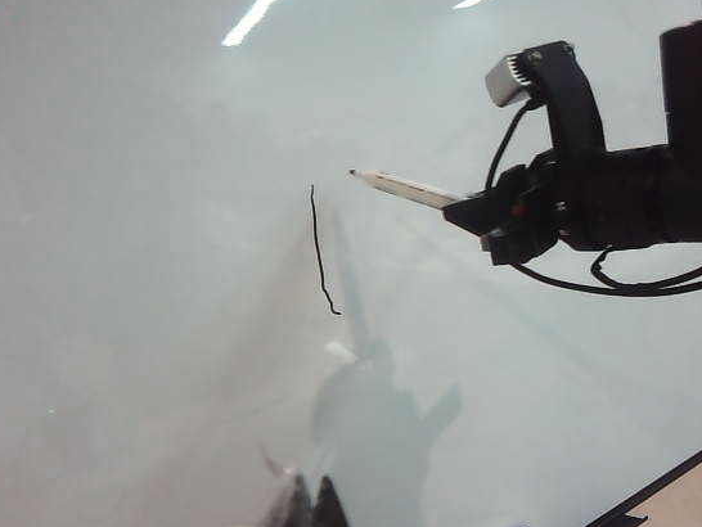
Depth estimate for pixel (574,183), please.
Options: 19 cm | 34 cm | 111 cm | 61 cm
34 cm

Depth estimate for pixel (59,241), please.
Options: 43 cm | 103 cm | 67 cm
43 cm

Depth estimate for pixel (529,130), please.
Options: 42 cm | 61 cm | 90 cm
61 cm

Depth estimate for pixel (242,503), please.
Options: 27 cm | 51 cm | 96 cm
51 cm

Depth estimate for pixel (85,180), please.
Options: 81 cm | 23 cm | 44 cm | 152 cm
44 cm

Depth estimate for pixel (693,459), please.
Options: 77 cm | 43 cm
77 cm

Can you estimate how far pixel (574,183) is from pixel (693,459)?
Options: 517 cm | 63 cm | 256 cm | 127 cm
63 cm

